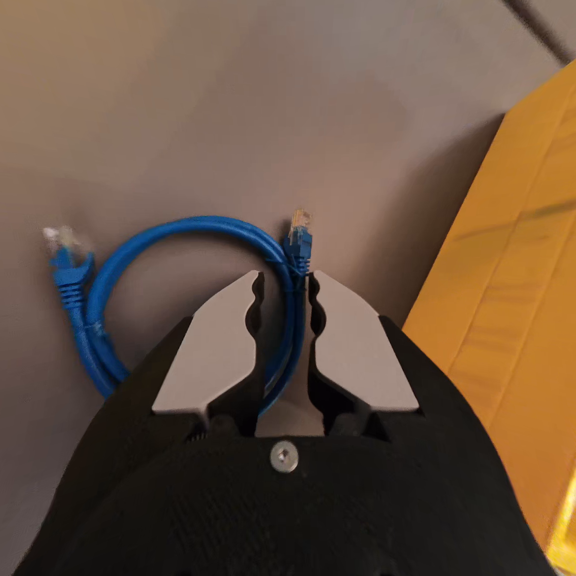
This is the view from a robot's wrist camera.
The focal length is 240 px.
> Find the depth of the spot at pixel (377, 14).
That's 17.1 cm.
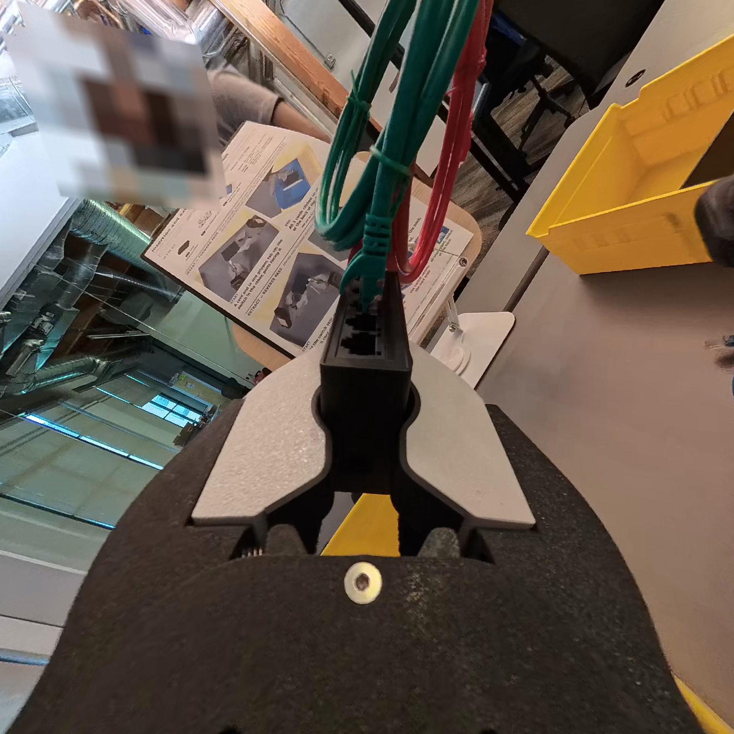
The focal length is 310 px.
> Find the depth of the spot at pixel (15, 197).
That's 196.9 cm.
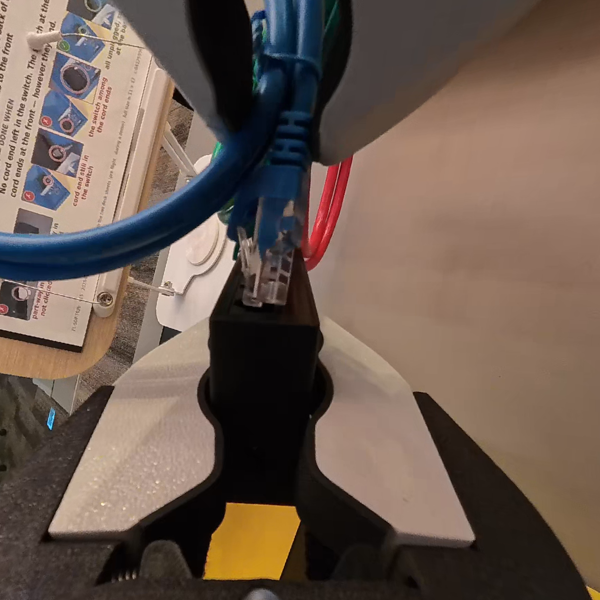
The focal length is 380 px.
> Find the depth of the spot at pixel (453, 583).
That's 5.4 cm.
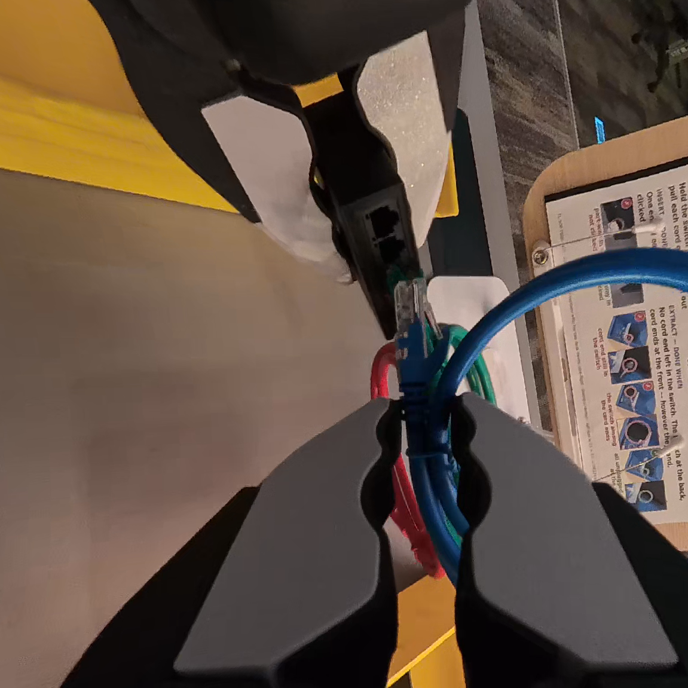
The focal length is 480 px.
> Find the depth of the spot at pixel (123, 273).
That's 33.1 cm.
